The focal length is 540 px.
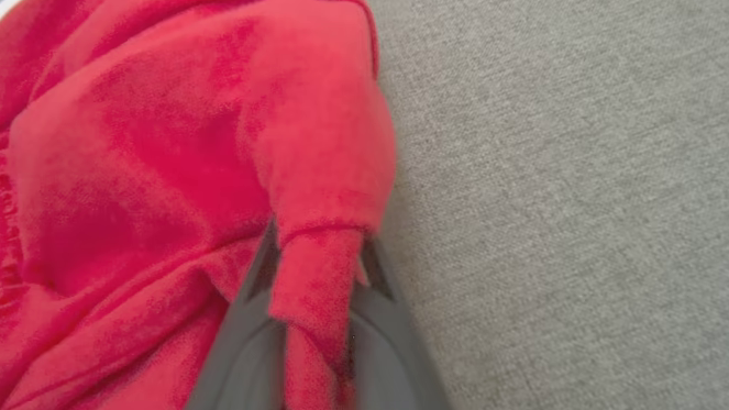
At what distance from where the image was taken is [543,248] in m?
0.135

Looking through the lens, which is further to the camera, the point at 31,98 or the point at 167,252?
the point at 31,98

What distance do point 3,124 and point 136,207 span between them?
6.1 centimetres

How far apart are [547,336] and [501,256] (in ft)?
0.073

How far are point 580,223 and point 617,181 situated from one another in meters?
0.016

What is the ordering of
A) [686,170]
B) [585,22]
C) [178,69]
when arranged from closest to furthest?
[178,69]
[686,170]
[585,22]

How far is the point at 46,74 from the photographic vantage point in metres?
0.136

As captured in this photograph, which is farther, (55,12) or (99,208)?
(55,12)

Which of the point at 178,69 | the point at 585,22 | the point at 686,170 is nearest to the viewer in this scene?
the point at 178,69

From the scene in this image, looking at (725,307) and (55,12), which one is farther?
(55,12)

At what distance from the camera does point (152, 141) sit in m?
0.113

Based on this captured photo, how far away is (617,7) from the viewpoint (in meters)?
0.173

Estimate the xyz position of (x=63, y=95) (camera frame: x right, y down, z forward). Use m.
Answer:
(-0.068, -0.025, 0.117)

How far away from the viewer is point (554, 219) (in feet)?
0.454

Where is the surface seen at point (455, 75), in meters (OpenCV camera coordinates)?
(0.029, -0.041, 0.171)

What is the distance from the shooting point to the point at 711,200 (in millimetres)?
132

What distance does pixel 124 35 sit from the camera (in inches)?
4.81

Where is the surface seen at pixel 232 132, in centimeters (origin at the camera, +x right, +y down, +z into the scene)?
(-2.7, -1.5, 11.1)

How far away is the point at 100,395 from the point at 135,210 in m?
0.039

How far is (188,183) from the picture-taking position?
113 millimetres

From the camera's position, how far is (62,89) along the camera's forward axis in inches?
4.69

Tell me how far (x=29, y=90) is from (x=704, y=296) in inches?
6.91

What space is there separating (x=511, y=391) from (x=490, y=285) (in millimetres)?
26
